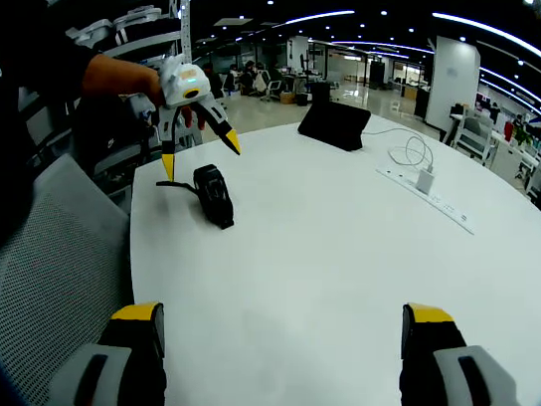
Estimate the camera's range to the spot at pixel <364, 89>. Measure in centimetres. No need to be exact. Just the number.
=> 486
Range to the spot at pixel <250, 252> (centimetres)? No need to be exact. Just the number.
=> 30
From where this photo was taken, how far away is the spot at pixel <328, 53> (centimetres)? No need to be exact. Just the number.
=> 485
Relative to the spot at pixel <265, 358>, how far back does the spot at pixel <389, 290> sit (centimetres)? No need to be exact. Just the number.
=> 5
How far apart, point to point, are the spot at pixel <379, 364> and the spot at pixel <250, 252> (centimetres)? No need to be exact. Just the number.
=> 23
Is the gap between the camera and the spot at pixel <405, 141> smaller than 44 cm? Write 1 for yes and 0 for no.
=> 0
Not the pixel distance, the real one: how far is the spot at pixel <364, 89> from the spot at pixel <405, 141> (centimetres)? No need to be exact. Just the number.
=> 551
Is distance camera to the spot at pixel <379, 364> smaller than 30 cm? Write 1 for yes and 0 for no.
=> 1
